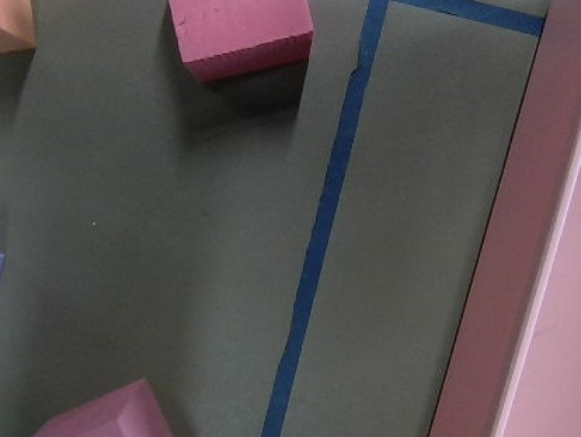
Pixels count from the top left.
depth of pixel x=206, y=302	0.35 m
Euclidean distance pixel x=129, y=231 to pixel x=188, y=375	0.08 m
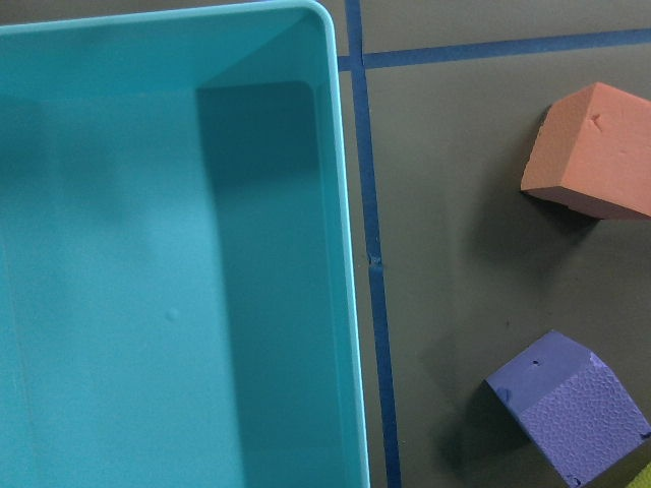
depth of pixel x=34, y=126	0.32 m
Euclidean distance pixel x=34, y=126 to pixel x=102, y=127	0.05 m
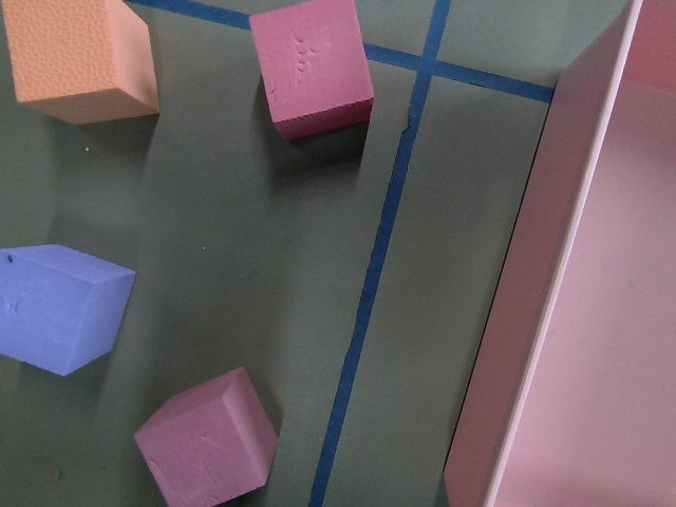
depth of pixel x=380, y=410	0.34 m
Euclidean distance pixel x=66, y=275 to pixel x=56, y=60	0.12 m
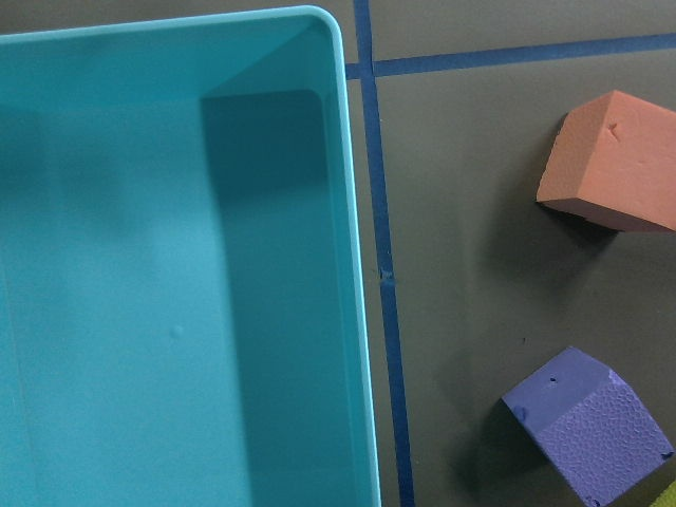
depth of pixel x=536, y=195	0.33 m
Euclidean distance pixel x=483, y=99 to pixel x=462, y=331	0.15 m
